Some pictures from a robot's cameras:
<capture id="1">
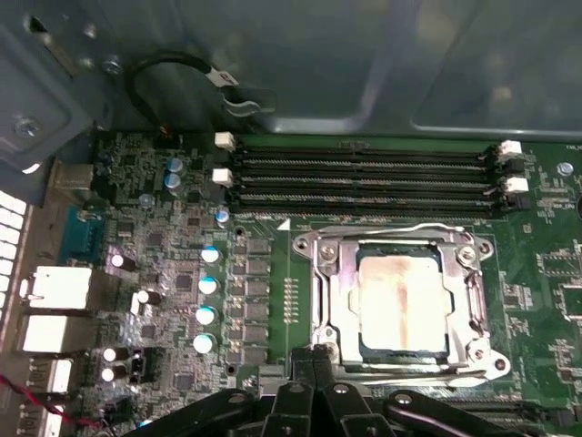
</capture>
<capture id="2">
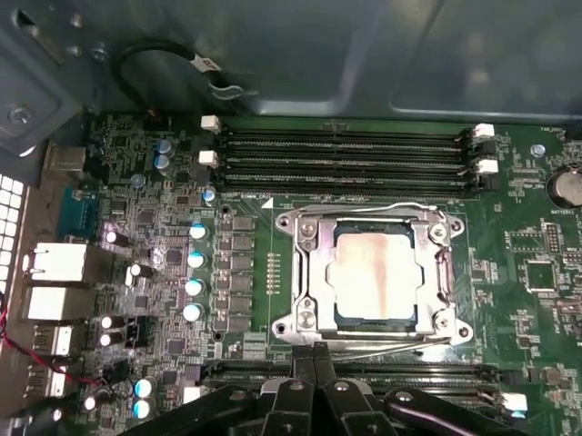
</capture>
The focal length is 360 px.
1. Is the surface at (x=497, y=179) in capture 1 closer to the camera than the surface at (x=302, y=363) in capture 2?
No.
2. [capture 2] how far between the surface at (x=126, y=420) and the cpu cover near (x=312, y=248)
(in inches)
4.9
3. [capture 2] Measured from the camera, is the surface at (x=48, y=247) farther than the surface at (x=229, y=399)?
Yes.
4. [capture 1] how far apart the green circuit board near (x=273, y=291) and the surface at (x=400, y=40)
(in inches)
4.8
